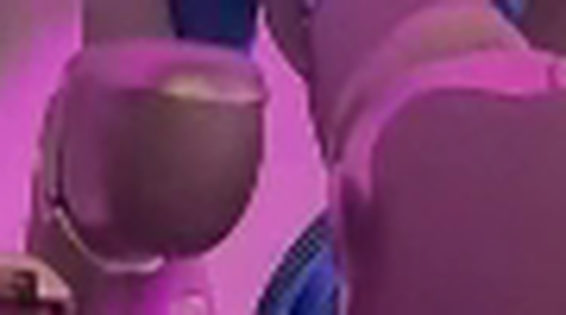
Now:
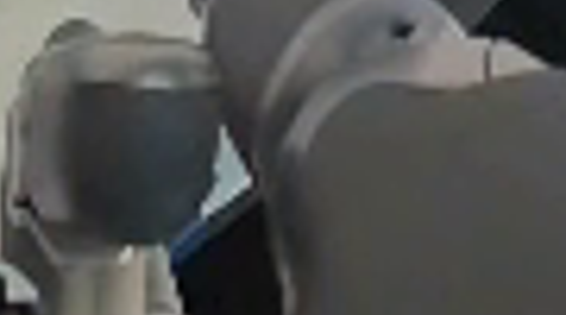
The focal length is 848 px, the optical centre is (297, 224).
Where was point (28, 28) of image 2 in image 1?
hidden
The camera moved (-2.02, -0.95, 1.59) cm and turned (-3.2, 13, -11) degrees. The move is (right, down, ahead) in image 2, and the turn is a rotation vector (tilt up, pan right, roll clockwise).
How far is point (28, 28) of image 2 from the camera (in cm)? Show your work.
Match in image 1: hidden, so can't triangulate
Depth by eye ~ 16.3 cm
